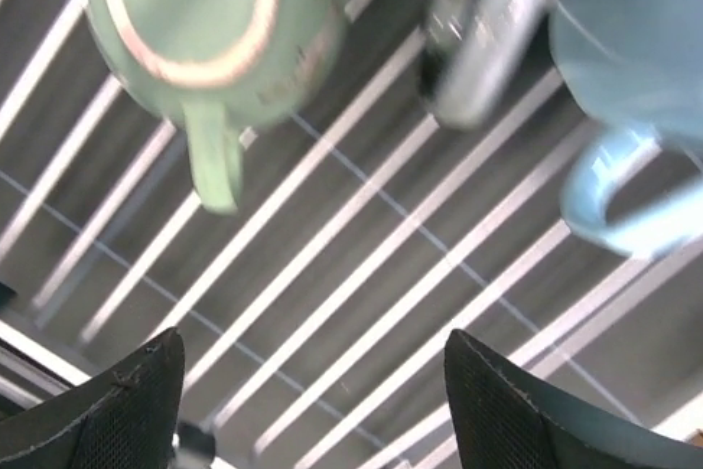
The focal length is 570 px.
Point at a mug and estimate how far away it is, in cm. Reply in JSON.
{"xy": [220, 23], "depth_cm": 13.8}
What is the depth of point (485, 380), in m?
0.112
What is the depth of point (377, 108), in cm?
24.8
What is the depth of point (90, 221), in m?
0.266
